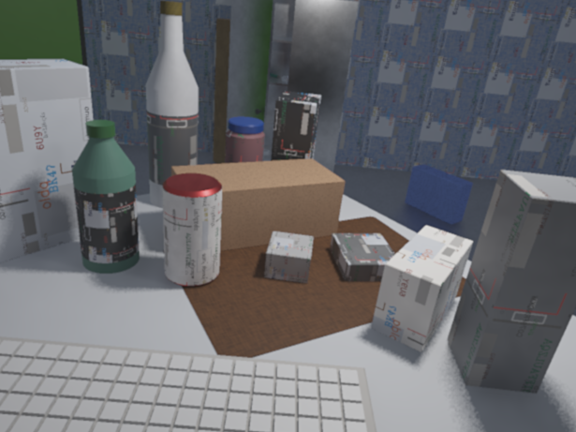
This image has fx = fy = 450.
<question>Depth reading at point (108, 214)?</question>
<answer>50.7cm from the camera.</answer>
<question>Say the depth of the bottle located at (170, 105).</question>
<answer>Somewhere near 64.7cm.</answer>
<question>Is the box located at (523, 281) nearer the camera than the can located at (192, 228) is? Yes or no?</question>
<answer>yes</answer>
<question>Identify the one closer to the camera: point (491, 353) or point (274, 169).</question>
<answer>The closer one is point (491, 353).</answer>
